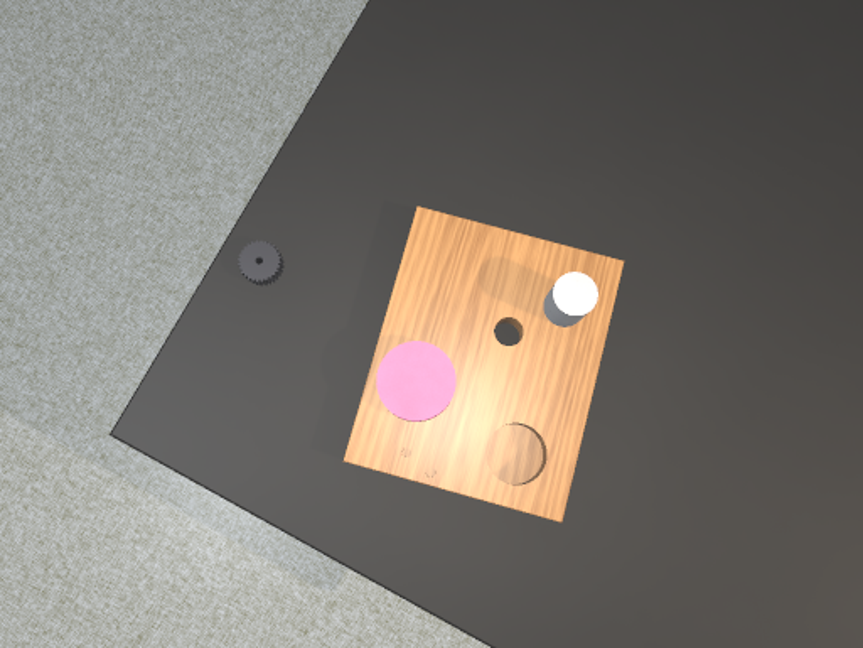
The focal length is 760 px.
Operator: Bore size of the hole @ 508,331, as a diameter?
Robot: roughly 0.8 inches
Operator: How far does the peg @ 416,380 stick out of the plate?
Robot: roughly 0.5 inches
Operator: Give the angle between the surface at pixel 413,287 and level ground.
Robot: roughly 0°
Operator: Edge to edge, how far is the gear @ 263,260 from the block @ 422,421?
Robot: roughly 3.2 inches
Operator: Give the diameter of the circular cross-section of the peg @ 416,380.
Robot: roughly 2.1 inches
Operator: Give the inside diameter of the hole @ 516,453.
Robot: roughly 1.6 inches
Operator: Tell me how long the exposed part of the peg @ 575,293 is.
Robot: roughly 1.6 inches
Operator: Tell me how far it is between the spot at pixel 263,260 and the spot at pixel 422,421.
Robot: roughly 6.3 inches
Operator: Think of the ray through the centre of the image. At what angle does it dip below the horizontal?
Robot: roughly 80°
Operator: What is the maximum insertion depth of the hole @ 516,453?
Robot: roughly 0.7 inches
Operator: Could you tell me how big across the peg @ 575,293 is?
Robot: roughly 1.1 inches
